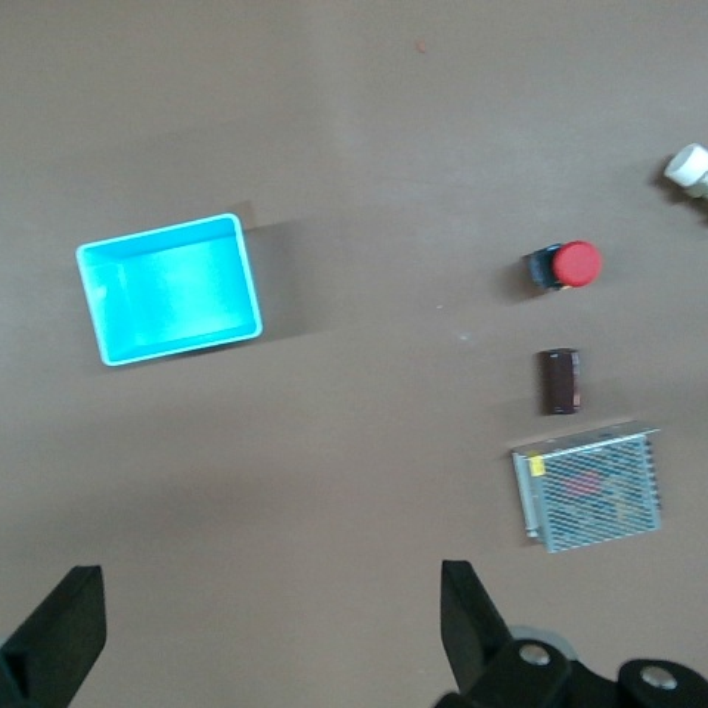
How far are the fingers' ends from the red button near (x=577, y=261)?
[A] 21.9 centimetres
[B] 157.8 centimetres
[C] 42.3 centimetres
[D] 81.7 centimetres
C
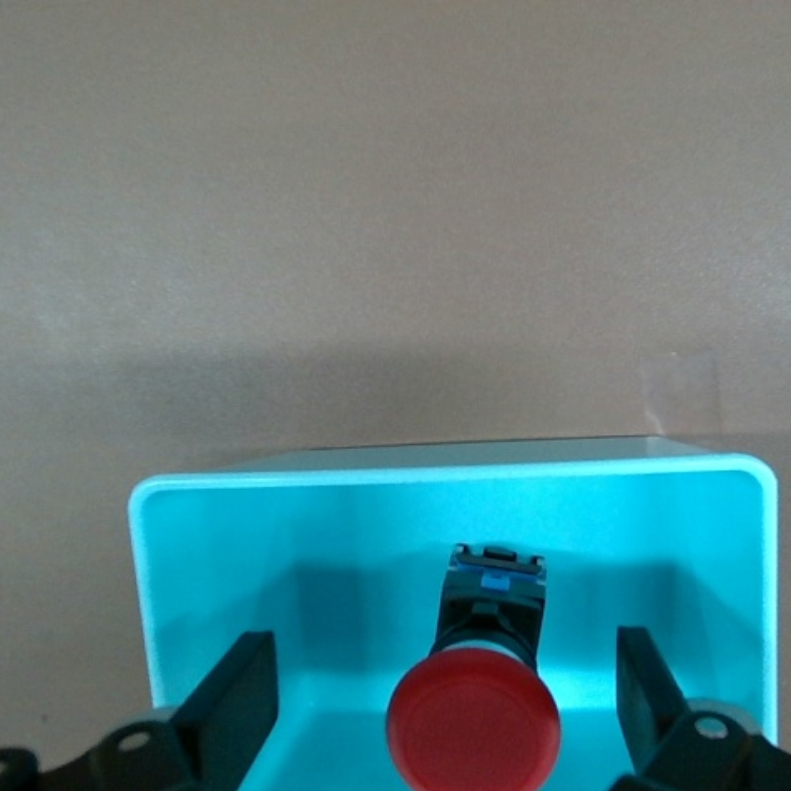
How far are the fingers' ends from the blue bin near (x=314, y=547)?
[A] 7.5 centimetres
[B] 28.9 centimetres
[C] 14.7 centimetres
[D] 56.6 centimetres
A
